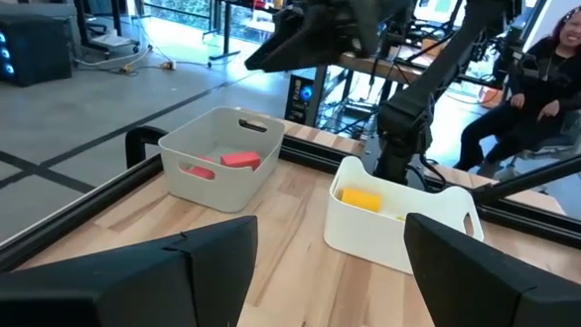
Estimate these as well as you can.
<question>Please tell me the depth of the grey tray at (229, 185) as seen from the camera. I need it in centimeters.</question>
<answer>Looks like 45.4 cm.</answer>
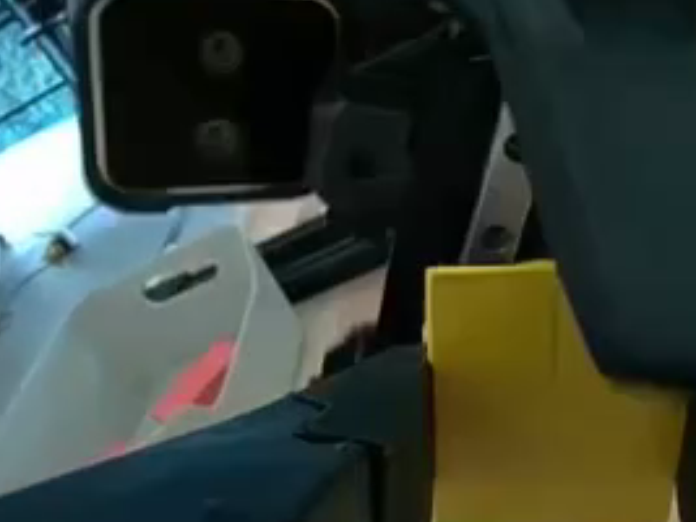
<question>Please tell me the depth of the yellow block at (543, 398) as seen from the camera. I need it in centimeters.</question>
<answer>Looks like 9.8 cm.</answer>
